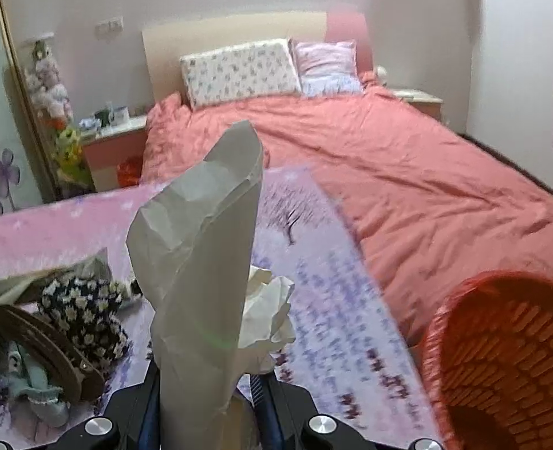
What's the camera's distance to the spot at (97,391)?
0.194 meters
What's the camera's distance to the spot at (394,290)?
0.641 meters
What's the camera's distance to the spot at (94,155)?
1.865 meters
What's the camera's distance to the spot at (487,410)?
0.378 meters
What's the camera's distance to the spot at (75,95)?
1.906 meters
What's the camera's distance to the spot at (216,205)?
0.087 meters
